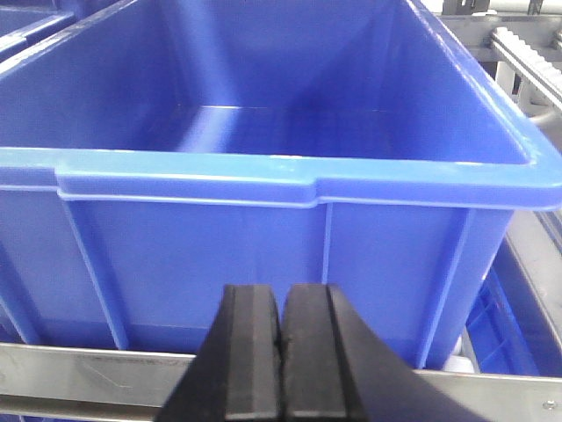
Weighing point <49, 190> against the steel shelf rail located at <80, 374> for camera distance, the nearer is point <49, 190>.
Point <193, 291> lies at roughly 0.27 m from the camera.
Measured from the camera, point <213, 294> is 0.27 m away.
